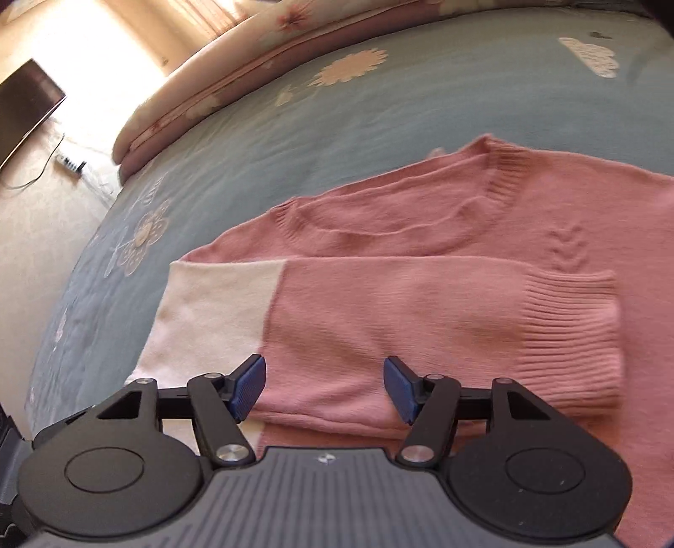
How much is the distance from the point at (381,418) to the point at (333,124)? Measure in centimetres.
33.0cm
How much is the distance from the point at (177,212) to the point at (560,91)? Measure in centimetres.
54.8cm
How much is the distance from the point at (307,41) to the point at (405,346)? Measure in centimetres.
70.2cm
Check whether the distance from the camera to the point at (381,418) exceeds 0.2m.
no
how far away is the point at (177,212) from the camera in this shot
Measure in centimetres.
46.4cm
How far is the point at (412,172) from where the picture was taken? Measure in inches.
9.1in
